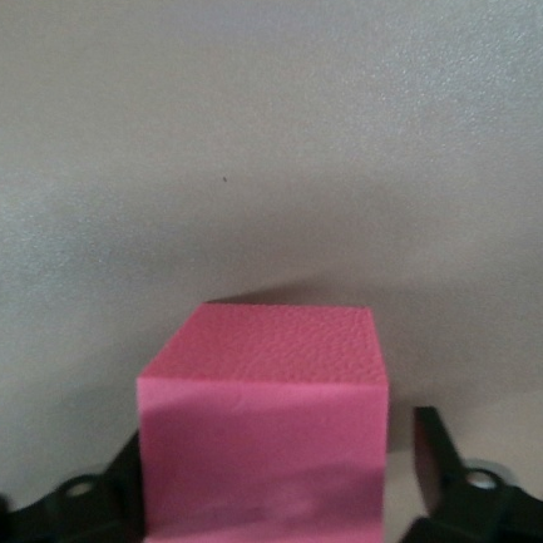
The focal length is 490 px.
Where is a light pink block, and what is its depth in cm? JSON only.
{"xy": [265, 398], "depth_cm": 11.6}
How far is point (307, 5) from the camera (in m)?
0.155
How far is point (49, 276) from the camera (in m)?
0.170
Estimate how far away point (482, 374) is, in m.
0.176
